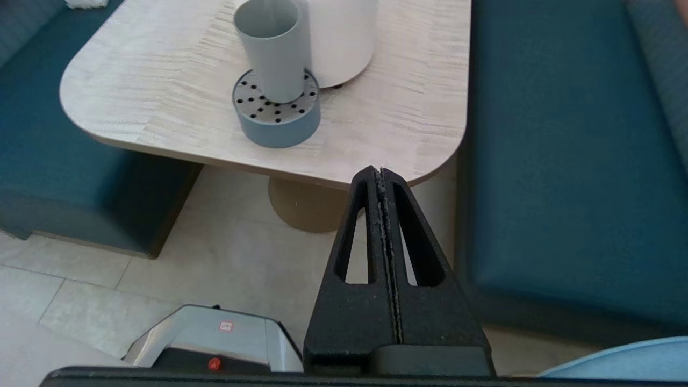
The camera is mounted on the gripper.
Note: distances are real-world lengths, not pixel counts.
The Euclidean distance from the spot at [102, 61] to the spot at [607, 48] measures one hundred thirty-three centimetres.
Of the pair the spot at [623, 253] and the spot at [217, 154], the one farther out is the spot at [623, 253].
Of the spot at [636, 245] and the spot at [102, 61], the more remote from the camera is the spot at [636, 245].
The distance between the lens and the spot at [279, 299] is one hundred eleven centimetres.
